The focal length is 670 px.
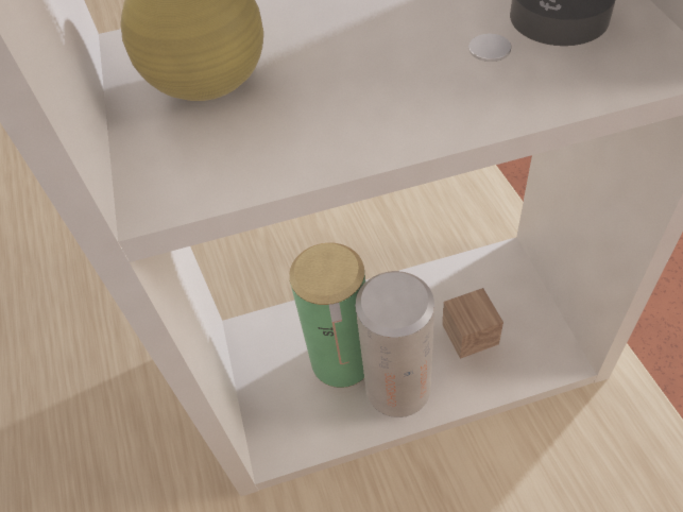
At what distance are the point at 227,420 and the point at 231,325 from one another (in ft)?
0.500

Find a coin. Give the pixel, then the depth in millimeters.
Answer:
(490, 47), 332 millimeters

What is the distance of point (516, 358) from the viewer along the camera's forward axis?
0.557 metres

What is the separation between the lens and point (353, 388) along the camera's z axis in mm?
554

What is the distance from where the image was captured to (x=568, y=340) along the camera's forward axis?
1.847 ft

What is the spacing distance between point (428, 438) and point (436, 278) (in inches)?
5.84

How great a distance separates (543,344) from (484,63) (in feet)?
1.009

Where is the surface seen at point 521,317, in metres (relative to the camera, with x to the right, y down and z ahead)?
(0.158, 0.054, 0.581)

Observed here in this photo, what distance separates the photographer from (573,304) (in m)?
0.550

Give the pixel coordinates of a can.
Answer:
(329, 310)

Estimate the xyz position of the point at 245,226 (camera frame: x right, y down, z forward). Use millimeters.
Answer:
(-42, -13, 291)

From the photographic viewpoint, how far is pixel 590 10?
0.316 m

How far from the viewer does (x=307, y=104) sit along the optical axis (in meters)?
0.320

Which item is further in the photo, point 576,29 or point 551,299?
point 551,299

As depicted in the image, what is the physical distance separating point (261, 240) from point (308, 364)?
0.161 metres

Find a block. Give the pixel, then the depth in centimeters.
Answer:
(472,323), 53.9 centimeters

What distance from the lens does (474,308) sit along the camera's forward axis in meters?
0.548

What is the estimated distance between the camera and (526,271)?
24.01 inches
